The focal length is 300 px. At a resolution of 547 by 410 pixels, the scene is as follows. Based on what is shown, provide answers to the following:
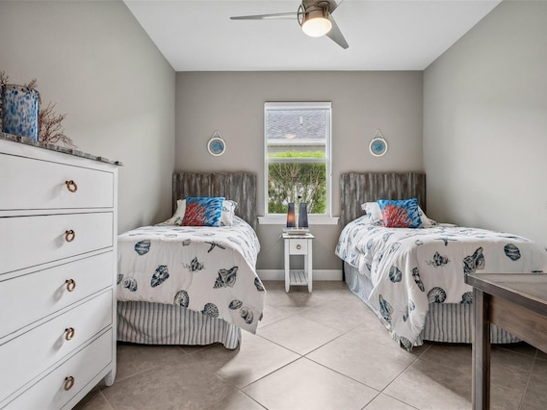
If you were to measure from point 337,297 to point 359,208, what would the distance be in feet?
3.93

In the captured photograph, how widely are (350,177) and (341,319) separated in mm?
1833

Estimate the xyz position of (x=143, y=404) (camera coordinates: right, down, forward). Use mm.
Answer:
(-622, 958, 1450)

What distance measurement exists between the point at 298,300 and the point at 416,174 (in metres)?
2.16

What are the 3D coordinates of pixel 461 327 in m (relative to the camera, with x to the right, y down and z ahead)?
(1.26, 0.82, 2.04)

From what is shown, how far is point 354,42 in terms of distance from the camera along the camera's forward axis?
3142 millimetres

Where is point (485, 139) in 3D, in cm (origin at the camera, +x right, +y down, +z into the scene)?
(193, -60, 278)

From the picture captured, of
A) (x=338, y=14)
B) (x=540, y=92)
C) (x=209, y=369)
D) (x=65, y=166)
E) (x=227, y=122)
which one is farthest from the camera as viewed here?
(x=227, y=122)

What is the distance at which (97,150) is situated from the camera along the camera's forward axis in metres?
2.19

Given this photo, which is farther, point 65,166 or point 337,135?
point 337,135

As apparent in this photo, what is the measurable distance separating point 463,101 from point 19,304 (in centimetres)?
370

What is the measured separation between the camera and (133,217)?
276 centimetres

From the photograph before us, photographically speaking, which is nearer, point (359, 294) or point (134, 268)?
point (134, 268)

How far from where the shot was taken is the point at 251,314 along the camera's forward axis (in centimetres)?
188

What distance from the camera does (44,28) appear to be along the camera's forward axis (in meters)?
1.72

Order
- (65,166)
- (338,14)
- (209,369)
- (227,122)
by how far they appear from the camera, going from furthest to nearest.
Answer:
(227,122)
(338,14)
(209,369)
(65,166)

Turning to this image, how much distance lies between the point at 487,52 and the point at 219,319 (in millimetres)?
3189

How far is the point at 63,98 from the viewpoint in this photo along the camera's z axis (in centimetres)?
186

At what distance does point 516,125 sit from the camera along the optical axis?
7.99 ft

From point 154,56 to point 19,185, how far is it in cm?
265

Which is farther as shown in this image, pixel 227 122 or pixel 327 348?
pixel 227 122

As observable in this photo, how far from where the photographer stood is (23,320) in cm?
103

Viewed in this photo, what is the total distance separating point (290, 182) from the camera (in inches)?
154
